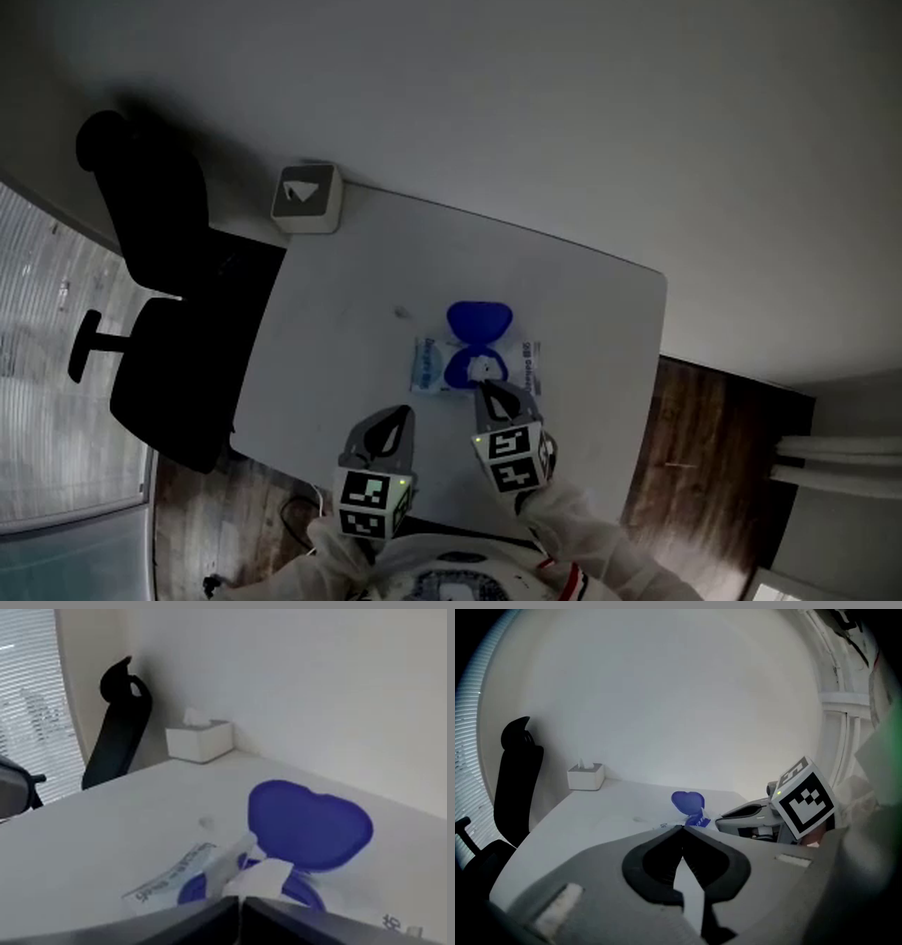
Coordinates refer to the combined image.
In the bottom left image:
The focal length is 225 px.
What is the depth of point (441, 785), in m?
0.258
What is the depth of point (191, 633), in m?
0.515
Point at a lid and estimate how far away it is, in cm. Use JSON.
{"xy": [310, 824], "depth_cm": 19.0}
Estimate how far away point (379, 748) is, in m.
0.312
